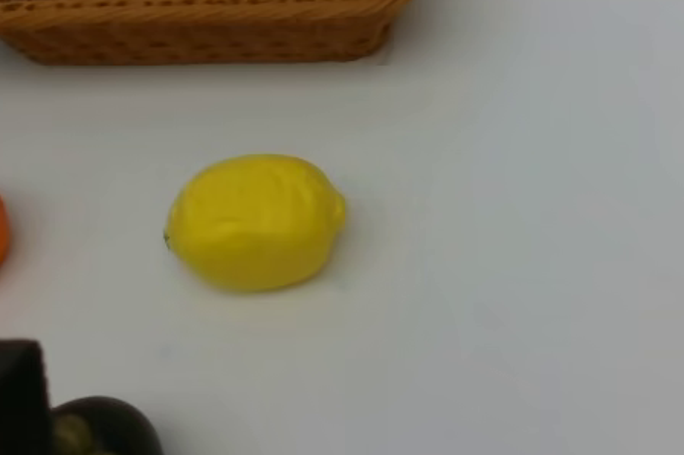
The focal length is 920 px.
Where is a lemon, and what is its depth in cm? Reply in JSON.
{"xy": [258, 222], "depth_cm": 42.1}
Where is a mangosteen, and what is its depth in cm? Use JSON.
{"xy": [101, 452], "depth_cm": 35.2}
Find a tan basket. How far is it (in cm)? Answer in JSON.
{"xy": [177, 17], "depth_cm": 49.9}
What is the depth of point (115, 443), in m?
0.362
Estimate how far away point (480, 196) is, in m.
0.473
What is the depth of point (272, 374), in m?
0.420
